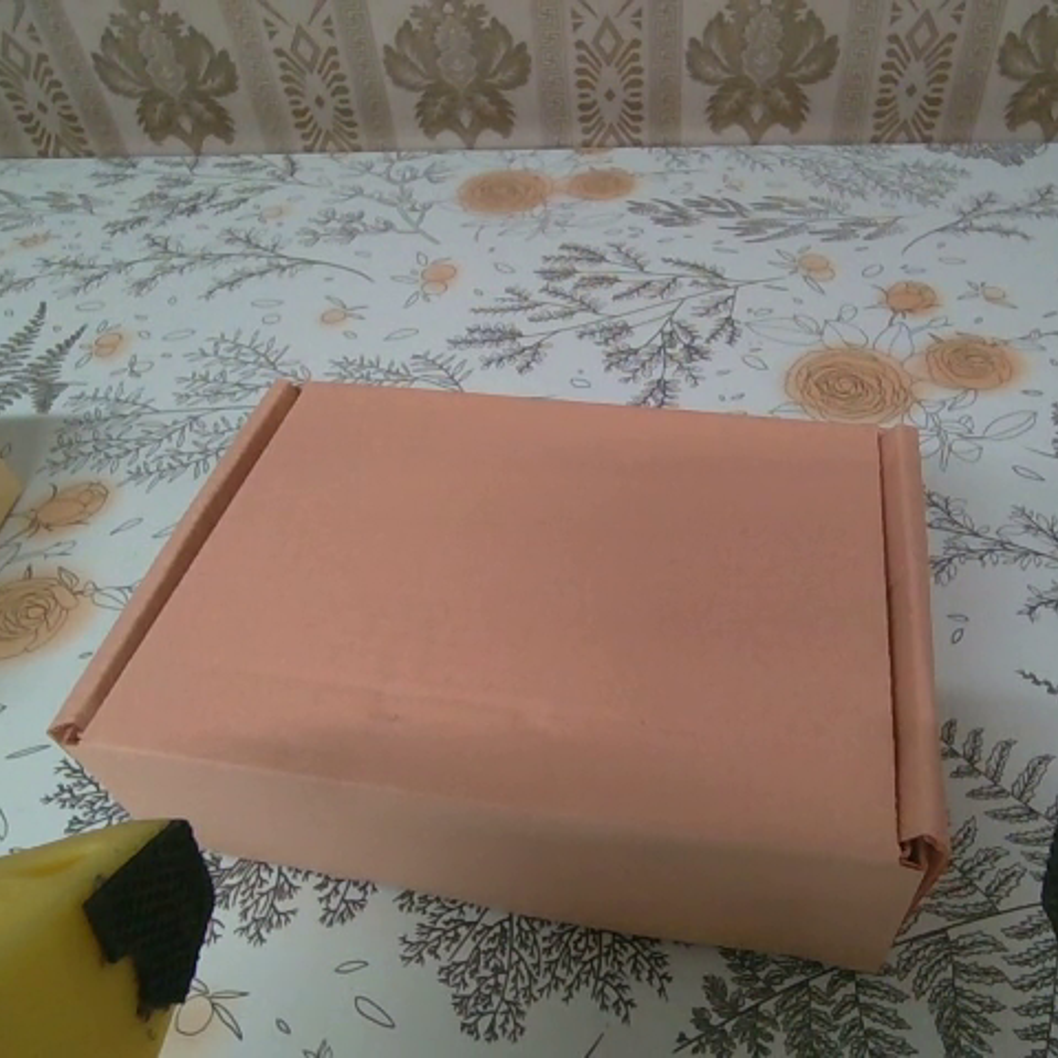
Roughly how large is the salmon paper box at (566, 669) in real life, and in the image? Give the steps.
Physical span ~ 15.2 cm
Endpoints: (113, 629), (932, 703)
Span in the image = sqrt((932 - 113)**2 + (703 - 629)**2) = 822 px
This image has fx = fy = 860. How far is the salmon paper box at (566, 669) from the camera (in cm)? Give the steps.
Depth = focal length * physical span / span in the image = 860 * 15.2 / 822 = 15.9 cm
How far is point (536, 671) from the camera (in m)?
0.155
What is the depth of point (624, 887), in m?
0.149
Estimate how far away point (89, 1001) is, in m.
0.074
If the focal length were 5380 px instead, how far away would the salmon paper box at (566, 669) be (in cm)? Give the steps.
Depth = focal length * physical span / span in the image = 5380 * 15.2 / 822 = 99.5 cm
